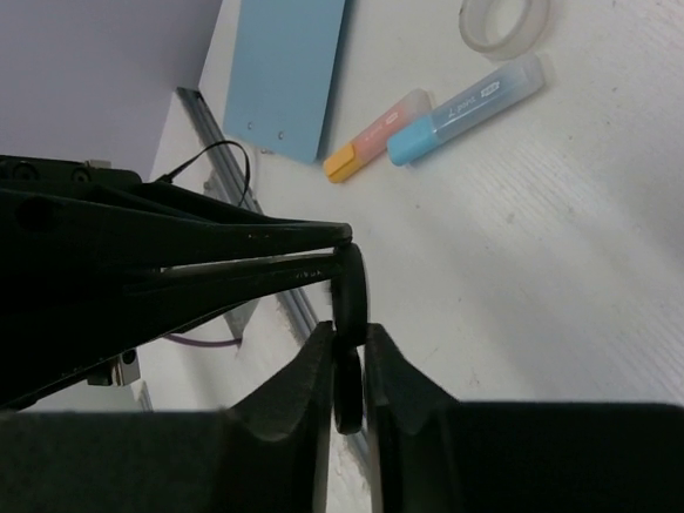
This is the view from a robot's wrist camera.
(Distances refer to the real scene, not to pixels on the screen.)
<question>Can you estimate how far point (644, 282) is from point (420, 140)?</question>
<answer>About 16.2 centimetres</answer>
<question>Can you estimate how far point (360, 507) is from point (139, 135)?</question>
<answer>About 63.4 centimetres</answer>
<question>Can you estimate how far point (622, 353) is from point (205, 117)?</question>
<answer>About 59.2 centimetres</answer>
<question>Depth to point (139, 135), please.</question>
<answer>About 73.9 centimetres</answer>
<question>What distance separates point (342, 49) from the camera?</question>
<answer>About 40.6 centimetres</answer>
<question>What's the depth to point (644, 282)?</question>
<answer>About 22.4 centimetres</answer>
